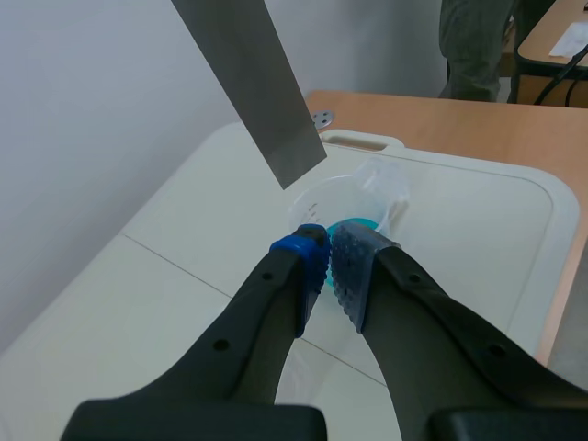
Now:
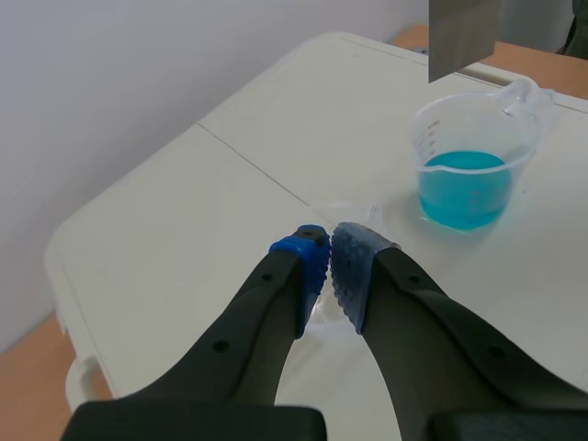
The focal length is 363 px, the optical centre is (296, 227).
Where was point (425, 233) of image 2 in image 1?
[331, 301]
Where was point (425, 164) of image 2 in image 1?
hidden
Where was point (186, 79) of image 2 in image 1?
[104, 189]
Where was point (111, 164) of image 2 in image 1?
[42, 287]
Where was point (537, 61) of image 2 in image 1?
[416, 109]
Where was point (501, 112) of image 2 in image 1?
[361, 188]
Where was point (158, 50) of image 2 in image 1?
[71, 170]
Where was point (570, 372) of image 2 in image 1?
hidden
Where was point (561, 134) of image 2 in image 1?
[426, 186]
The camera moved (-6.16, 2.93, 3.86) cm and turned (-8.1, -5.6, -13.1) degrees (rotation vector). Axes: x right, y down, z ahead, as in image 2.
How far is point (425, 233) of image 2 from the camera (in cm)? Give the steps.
Same point in image 1: (331, 301)
Lens distortion: small
Corrected for the turn = (331, 301) rotated by (8.1, 5.6, 13.1) degrees = (354, 260)
Shift in x = 354 − 425 = -71 px
Pixels from centre = 354 − 296 = 58 px
Depth = (focal length × move right − pixels from centre × move ahead) ÷ shift = (363 × (-6.16) − 58 × 3.86) ÷ (-71) = (-2236.08 − 223.88) ÷ (-71) = -2459.96 ÷ (-71) = 34.6 cm
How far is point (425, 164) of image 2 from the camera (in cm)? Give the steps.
Same point in image 1: hidden, so can't triangulate
Depth ≈ 34.2 cm
